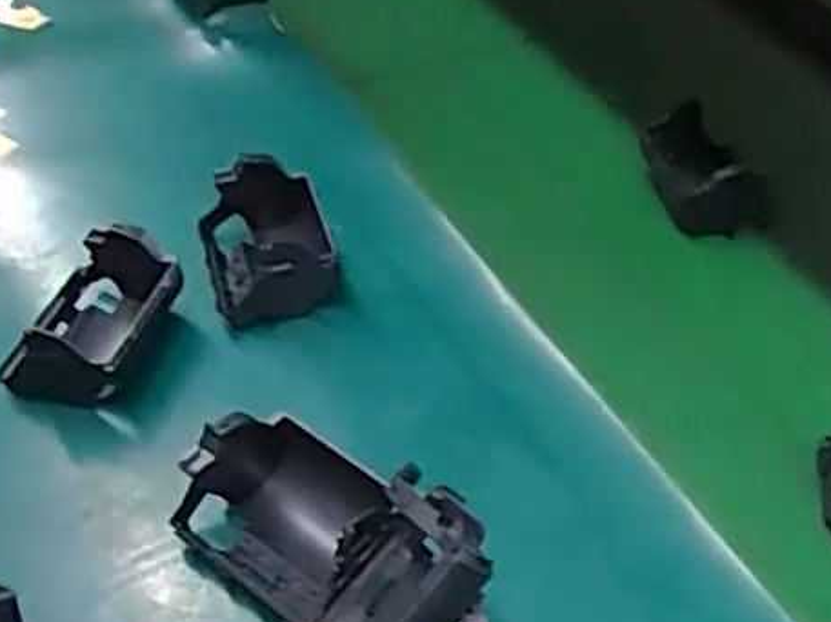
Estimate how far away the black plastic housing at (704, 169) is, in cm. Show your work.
Edges: (668, 112), (762, 229)
True size ≈ 7.8 cm
Size in pixels = √((762 − 668)² + (229 − 112)²) = 150 px
Focal length ≈ 1060 px
Depth = focal length × true size / size in pixels = 1060 × 7.8 / 150 = 55.1 cm
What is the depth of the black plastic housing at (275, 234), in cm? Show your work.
Edges: (244, 154), (286, 321)
True size ≈ 7.6 cm
Size in pixels = √((286 − 244)² + (321 − 154)²) = 172 px
Depth = focal length × true size / size in pixels = 1060 × 7.6 / 172 = 46.8 cm
